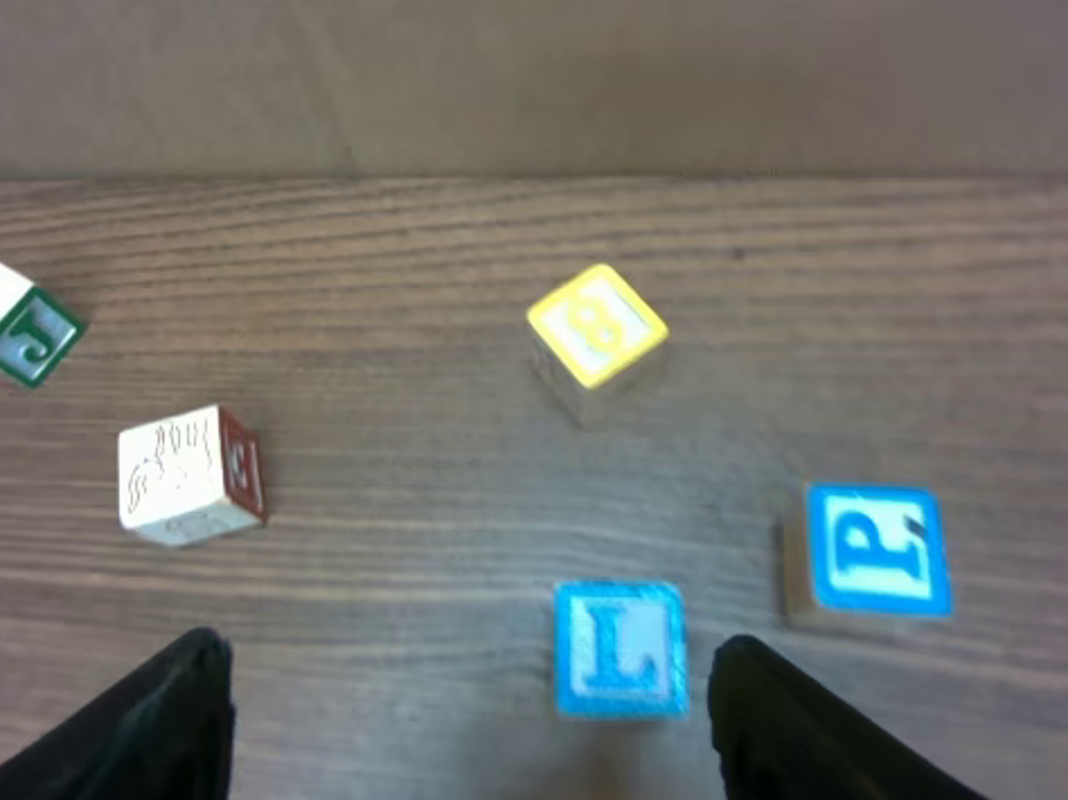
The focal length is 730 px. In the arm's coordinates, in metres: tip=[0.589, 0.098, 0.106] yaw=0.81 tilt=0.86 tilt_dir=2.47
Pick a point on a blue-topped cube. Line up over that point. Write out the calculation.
Blue-topped cube: pixel (618, 618)
Spot straight below the gripper: (532, 705)
Offset right in the image ≈ 0.022 m
Offset up in the image ≈ 0.019 m
Image right, in the arm's axes = (cos(yaw), sin(yaw)) = (cos(0.81), sin(0.81)) = (0.689, 0.724)
Image up, in the arm's axes = (-sin(yaw), cos(yaw)) = (-0.724, 0.689)
Move = offset right × image right + offset up × image up = 0.022 × (0.689, 0.724) + 0.019 × (-0.724, 0.689) = (0.001, 0.029) m
Target = tip + move = (0.589, 0.098) + (0.001, 0.029) = (0.590, 0.127) m
Distance to move = √(0.001² + 0.029²) = 0.029 m
Lined up to begin with (within 0.02 m)? 0.029 ≥ 0.02, so no
